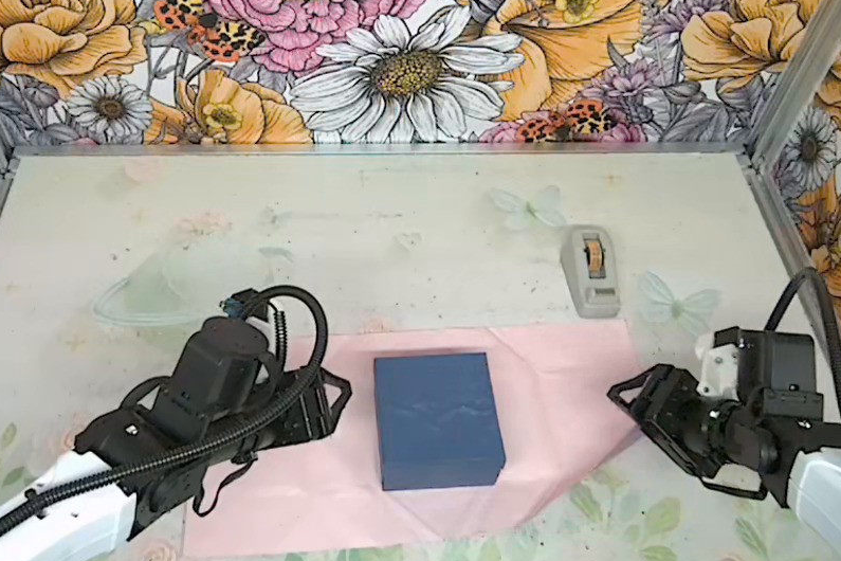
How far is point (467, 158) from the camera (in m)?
1.27
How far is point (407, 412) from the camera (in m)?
0.90
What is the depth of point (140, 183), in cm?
121.3
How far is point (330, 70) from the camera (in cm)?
117.2
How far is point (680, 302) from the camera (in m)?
1.07
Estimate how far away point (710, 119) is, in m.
1.26
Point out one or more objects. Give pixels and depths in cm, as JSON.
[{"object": "navy blue gift box", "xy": [439, 423], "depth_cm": 87.8}, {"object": "white tape dispenser", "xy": [589, 253], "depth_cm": 105.6}]
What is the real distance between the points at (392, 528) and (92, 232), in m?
0.59
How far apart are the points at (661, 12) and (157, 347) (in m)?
0.82
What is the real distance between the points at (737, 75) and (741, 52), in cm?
4.7
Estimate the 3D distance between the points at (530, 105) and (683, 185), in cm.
26.5
